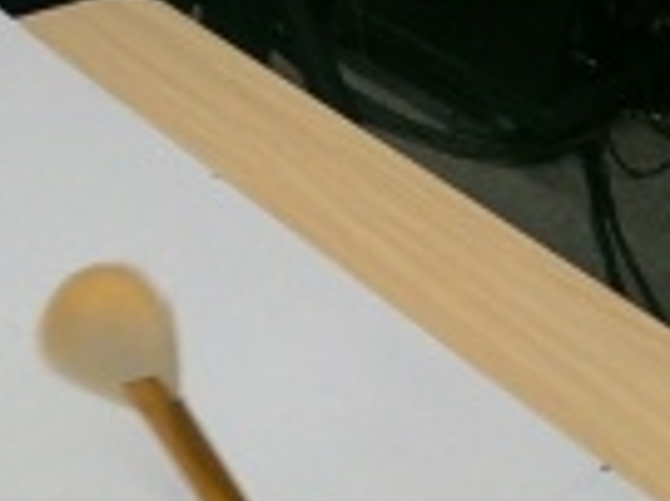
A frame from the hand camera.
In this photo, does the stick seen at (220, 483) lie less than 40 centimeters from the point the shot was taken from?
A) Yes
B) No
A)
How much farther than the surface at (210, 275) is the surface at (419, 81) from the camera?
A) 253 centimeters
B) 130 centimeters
B)
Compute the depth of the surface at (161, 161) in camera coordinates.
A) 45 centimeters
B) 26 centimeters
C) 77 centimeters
A)
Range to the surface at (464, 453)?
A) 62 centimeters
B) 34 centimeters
B)
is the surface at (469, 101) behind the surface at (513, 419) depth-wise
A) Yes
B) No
A)
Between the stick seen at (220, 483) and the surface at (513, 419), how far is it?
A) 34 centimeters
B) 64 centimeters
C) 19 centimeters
C)
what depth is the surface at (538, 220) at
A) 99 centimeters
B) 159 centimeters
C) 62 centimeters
B)
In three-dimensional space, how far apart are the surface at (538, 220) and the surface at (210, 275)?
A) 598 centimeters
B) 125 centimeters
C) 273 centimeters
B)
